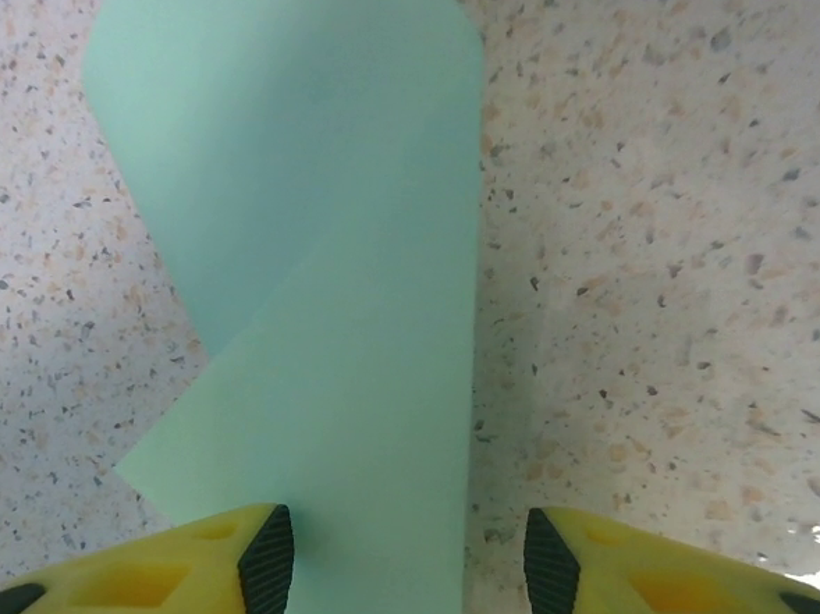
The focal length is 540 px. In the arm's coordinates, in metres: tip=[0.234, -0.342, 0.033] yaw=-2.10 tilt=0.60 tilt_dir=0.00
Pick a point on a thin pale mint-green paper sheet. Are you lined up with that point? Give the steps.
Thin pale mint-green paper sheet: pixel (291, 137)
Where the gripper would land if lowered straight down: (441, 499)
Error right in the picture ≈ -0.035 m
Error up in the picture ≈ 0.080 m
Picture right, in the arm's axes = (cos(yaw), sin(yaw)) = (cos(-2.10), sin(-2.10)) = (-0.505, -0.863)
Picture up, in the arm's axes = (-sin(yaw), cos(yaw)) = (0.863, -0.505)
Move = error right × picture right + error up × picture up = -0.035 × (-0.505, -0.863) + 0.080 × (0.863, -0.505) = (0.087, -0.010) m
Target = tip + move = (0.234, -0.342) + (0.087, -0.010) = (0.321, -0.352) m
Distance to move = √(0.087² + (-0.010)²) = 0.088 m
Lined up (within 0.02 m)? 0.088 ≥ 0.02, so no
